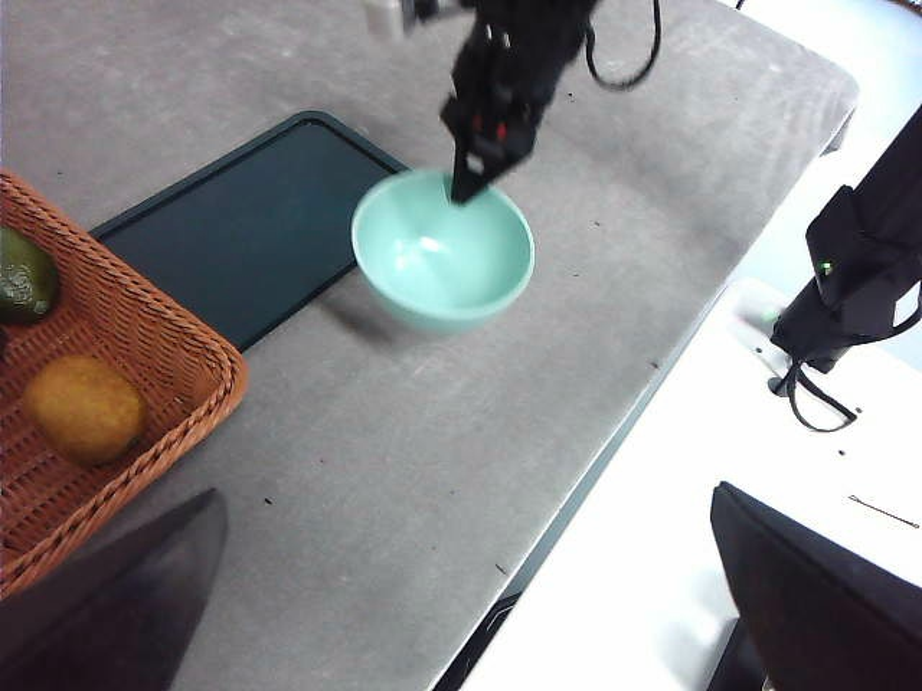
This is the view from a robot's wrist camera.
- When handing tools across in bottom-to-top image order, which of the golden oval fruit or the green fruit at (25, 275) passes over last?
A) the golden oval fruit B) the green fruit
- B
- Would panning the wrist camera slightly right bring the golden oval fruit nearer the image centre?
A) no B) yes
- A
